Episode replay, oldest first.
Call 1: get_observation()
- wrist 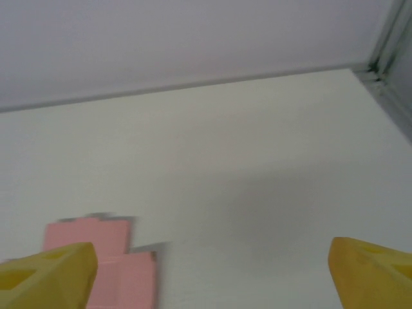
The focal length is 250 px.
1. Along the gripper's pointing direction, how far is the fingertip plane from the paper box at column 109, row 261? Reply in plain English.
Along the gripper's pointing direction, the paper box at column 109, row 261 lies ahead of the fingertips by 10.7 cm.
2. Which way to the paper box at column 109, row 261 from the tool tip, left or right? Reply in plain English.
Relative to the gripper, the paper box at column 109, row 261 is on the left.
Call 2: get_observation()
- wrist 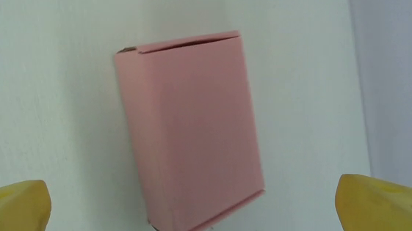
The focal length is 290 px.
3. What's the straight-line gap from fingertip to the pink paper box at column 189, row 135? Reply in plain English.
The distance separating the pink paper box at column 189, row 135 from the fingertips is 11.5 cm.
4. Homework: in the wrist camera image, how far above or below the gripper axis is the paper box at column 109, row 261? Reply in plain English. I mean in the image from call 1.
In tool coordinates, the vertical delta from the gripper's pointing axis to the paper box at column 109, row 261 is 13.2 cm down.
